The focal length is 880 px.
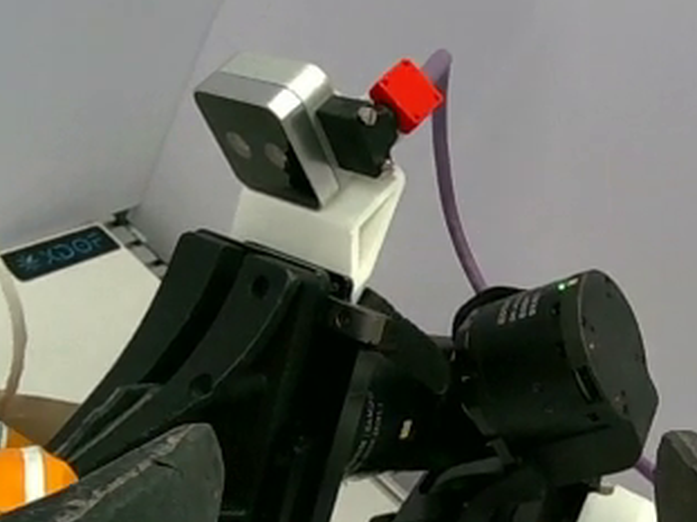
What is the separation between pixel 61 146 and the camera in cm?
77.2

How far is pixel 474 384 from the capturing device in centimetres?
31.6

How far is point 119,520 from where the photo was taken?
11.1 centimetres

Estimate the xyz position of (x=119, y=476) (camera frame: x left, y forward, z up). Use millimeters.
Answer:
(30, 118, -28)

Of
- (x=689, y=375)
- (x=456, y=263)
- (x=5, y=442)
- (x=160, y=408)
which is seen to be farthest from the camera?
(x=456, y=263)

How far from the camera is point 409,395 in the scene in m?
0.308

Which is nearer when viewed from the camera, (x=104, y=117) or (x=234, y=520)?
(x=234, y=520)

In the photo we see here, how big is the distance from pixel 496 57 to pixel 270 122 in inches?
16.82

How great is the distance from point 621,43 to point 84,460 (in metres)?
0.482

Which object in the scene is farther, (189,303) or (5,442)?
(5,442)

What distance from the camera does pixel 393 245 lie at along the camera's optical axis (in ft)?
2.464

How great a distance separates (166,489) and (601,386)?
199 mm

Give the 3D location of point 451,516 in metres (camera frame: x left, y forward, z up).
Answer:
(-0.040, 0.331, -0.099)

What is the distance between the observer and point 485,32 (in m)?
0.658

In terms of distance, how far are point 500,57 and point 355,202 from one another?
408 mm

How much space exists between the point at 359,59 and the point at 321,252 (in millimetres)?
465

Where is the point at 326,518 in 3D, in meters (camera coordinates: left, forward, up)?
(0.007, 0.278, -0.082)

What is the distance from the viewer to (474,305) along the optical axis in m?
0.343

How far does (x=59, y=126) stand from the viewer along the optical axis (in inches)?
29.62

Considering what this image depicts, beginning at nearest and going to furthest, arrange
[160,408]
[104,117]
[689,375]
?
[160,408] → [689,375] → [104,117]

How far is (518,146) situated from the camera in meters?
0.665

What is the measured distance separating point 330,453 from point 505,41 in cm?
45.4

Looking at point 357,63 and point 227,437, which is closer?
point 227,437
